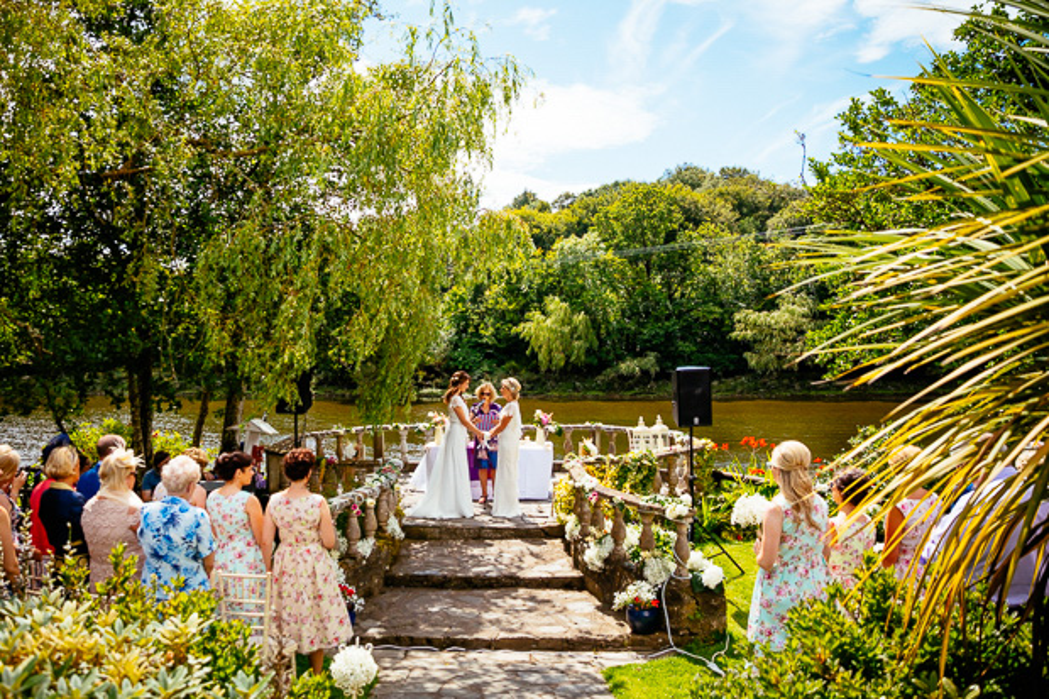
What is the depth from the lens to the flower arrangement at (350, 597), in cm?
637.3
